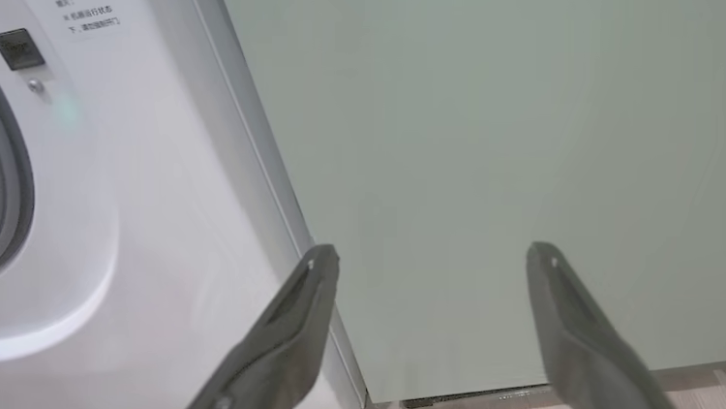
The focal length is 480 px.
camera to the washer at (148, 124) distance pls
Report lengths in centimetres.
The washer at (148, 124) sits about 32 centimetres away.
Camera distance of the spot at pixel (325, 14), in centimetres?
29 centimetres.
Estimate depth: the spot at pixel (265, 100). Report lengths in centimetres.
Looks like 32 centimetres.
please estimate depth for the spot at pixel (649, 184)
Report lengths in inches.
13 inches from the camera.
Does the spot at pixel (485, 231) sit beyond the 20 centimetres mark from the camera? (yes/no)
yes
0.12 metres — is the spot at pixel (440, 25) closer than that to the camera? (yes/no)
no
